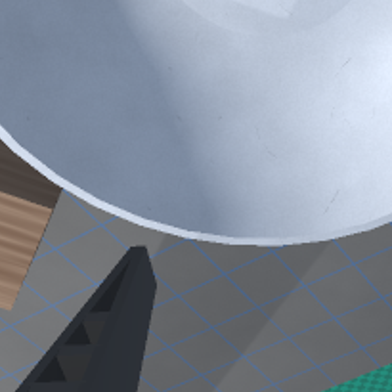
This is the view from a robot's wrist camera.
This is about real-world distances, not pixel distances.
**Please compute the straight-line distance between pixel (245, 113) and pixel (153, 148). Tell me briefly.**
approx 31 millimeters

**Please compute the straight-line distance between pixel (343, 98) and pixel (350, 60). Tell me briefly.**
approx 13 millimeters

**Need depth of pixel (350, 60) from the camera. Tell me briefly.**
About 231 millimeters.

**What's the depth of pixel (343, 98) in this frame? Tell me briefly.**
Estimated at 234 millimeters.

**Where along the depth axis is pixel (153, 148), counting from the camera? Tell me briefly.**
Roughly 239 millimeters.

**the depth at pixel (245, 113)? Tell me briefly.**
Maybe 242 millimeters.

